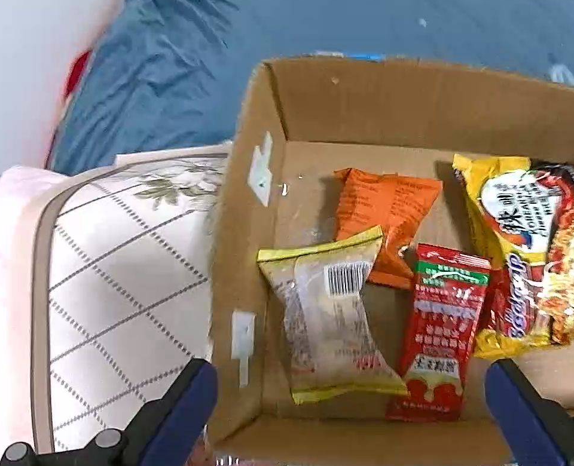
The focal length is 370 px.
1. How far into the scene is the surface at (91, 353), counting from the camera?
271 mm or so.
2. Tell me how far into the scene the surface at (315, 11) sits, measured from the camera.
Approximately 808 mm.
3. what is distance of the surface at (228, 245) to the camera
Close to 212 mm.
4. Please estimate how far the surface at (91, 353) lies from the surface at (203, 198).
About 164 mm apart.
